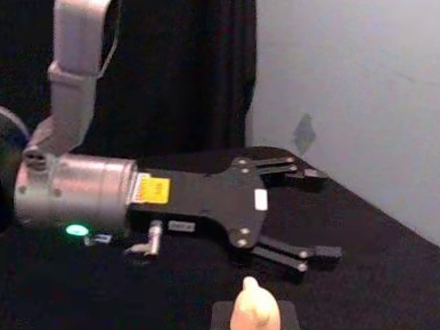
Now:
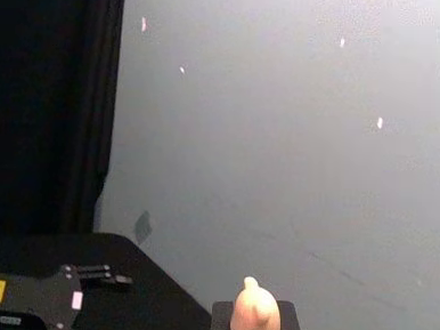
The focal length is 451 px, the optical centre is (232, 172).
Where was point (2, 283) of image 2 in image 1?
[166, 181]
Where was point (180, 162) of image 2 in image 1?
[348, 45]
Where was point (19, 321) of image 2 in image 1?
[193, 227]
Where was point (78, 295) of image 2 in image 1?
[261, 193]
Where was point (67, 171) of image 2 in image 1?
[213, 83]
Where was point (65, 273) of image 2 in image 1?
[240, 167]
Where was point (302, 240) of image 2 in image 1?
out of view
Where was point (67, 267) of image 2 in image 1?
[242, 161]
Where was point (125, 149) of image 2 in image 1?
[275, 47]
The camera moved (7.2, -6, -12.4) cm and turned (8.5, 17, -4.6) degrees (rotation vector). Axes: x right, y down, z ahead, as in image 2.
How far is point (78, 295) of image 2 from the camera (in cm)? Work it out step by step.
In image 1: (261, 193)
Lens distortion: small
Without the rotation = (261, 193) rotated by (-8.5, -17, 4.6) degrees = (120, 260)
Disparity in x = 120 - 78 = 42 px
Pixels from centre = 120 - 232 = -112 px
Depth = (focal length · move right - pixels from centre · move ahead) / disparity = (451 · 7.2 - (-112) · (-12.4)) / 42 = (3247.2 - 1388.8) / 42 = 1858.4 / 42 = 44.2 cm
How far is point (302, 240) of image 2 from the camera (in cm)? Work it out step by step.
In image 1: out of view, so can't triangulate
Depth ≈ 58.9 cm
